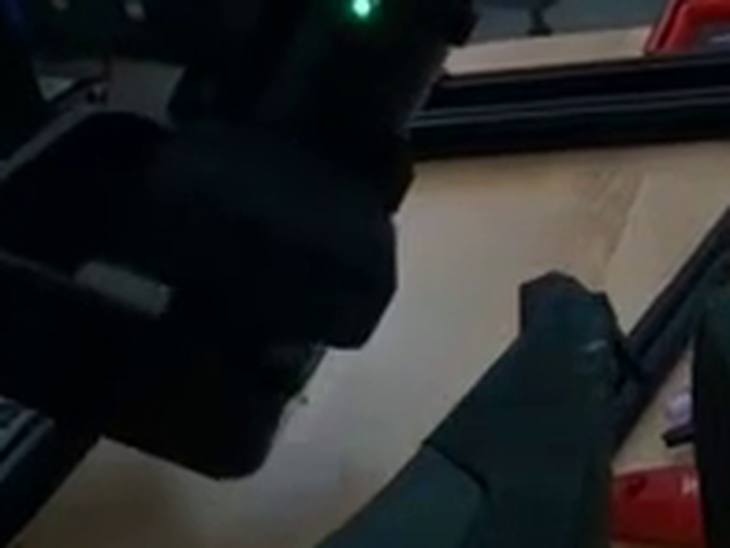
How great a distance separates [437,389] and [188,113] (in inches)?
6.67

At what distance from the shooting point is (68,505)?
17.30 inches

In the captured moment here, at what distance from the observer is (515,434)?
0.076 m

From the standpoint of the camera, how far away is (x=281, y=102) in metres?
0.308

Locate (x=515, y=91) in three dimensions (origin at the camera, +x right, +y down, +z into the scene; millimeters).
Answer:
(82, -99, 642)

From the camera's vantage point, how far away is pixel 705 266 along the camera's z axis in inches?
17.74

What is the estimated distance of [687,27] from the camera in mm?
691

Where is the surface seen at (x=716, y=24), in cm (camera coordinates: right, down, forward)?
(21.1, -14.9, 69.1)

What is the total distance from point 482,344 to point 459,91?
234mm

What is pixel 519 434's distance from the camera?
0.076m

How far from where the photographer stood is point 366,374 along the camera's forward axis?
46.5 centimetres

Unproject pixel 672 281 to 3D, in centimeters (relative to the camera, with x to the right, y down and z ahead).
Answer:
(11.7, 0.3, 44.8)

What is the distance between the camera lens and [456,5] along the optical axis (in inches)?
12.39

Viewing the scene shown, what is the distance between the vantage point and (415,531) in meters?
0.065
